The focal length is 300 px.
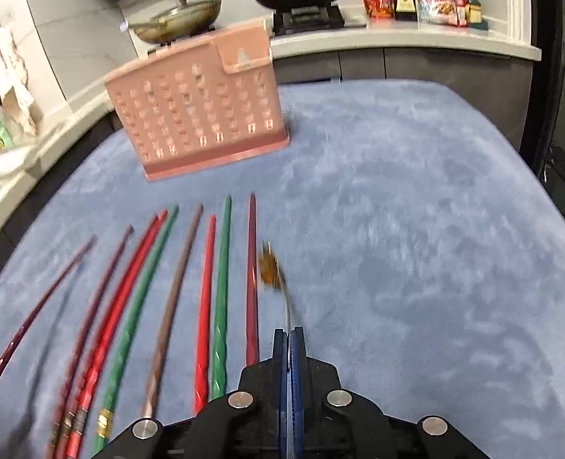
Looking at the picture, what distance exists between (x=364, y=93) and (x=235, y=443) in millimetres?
491

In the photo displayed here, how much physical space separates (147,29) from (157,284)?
3.065 ft

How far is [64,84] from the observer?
0.726 metres

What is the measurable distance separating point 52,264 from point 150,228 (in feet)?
0.491

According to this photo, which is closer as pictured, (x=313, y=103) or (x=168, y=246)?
(x=168, y=246)

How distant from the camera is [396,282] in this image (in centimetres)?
18.9

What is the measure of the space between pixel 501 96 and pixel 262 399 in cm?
104.0

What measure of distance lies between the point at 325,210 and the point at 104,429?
0.236 m

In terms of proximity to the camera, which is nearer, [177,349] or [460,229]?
[177,349]

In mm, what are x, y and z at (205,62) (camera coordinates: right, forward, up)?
(-77, 269, 170)

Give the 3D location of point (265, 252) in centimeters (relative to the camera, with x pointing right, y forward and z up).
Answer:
(-1.2, 22.7, -1.7)

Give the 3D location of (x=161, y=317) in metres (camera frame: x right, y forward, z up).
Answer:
(-0.089, 0.204, -0.062)

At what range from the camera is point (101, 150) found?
20.88 inches

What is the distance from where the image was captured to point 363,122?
363 mm

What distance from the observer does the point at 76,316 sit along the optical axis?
220 millimetres

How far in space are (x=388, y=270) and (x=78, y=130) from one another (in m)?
0.813

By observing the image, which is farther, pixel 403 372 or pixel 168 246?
pixel 168 246

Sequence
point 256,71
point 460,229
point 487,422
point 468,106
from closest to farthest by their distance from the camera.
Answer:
point 487,422 < point 460,229 < point 256,71 < point 468,106

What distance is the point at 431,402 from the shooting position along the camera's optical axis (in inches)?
5.07

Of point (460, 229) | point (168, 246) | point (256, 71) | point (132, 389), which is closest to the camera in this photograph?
point (132, 389)

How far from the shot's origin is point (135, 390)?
16.4cm

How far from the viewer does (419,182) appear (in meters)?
0.258

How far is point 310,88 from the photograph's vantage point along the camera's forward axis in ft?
1.629
